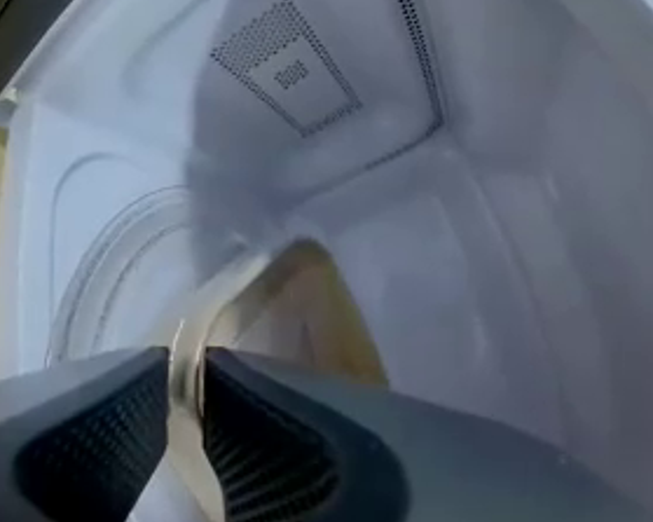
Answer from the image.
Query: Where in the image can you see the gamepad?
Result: not in frame
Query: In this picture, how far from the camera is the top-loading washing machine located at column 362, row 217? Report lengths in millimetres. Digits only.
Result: not in view
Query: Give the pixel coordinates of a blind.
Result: not in this picture
